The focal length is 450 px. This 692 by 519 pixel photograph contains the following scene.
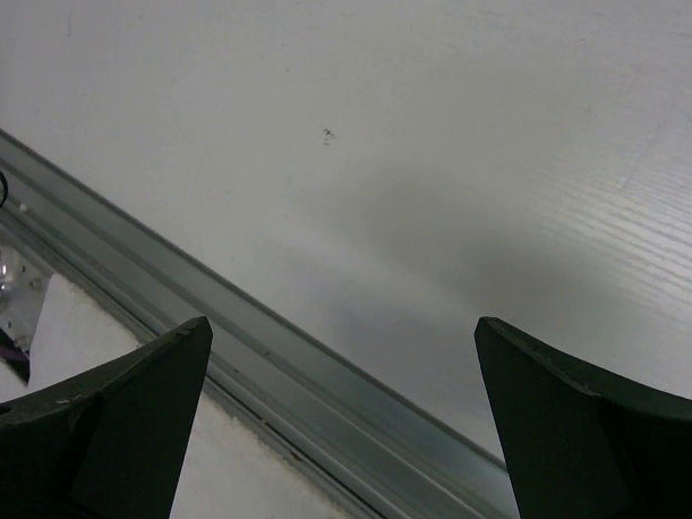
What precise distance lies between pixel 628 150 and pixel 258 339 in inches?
9.14

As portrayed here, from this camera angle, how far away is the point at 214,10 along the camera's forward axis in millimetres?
315

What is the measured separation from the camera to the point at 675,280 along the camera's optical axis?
187mm

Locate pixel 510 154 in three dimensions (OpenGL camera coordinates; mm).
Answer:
(81, 52, -219)

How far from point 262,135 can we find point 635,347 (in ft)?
0.790

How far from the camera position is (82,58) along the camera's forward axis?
0.389m

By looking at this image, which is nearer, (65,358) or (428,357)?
(428,357)

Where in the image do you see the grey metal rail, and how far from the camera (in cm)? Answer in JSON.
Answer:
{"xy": [298, 374], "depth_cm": 28.1}

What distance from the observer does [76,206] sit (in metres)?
0.394

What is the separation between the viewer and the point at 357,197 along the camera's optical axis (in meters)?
0.260

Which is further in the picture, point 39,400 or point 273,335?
point 273,335

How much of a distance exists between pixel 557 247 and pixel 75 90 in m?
0.415

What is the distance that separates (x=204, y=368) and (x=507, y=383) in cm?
9.3

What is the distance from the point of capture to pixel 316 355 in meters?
0.274

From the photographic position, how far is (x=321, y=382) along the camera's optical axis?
272 millimetres

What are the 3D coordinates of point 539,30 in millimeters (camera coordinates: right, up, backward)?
(94, 111, -213)

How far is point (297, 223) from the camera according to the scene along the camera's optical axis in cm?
28.0

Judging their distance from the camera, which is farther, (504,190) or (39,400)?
(504,190)
